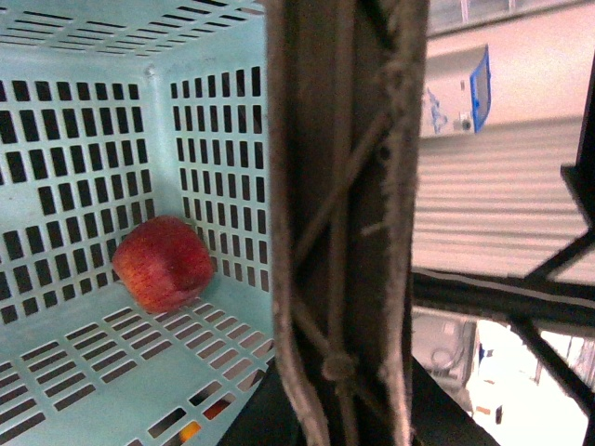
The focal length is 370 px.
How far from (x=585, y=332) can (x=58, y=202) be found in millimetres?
894

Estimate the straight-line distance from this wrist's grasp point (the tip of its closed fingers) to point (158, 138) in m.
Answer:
0.099

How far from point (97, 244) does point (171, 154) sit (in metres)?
0.046

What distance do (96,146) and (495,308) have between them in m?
0.853

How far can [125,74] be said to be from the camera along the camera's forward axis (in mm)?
136

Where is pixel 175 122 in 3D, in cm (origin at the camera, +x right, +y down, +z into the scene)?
(-4.8, -4.1, 14.6)

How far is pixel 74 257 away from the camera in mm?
138

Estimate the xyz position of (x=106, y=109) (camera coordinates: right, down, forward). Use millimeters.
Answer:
(-69, -43, 133)

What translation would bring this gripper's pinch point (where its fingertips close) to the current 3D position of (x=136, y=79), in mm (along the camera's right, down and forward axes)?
(-70, -77, 37)

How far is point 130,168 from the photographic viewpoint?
14.5 centimetres

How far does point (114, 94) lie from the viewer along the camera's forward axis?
13.4 cm

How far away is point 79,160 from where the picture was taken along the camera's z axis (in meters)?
0.129

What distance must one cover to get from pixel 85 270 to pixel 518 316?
2.769ft

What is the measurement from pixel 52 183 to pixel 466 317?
87.9 cm

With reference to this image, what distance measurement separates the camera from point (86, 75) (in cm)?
12.6

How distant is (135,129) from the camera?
14.3 cm

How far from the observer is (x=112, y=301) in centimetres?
15.0

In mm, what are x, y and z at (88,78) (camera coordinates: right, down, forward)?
(-72, -51, 127)

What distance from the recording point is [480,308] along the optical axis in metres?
0.812

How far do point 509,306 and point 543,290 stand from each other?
71 millimetres
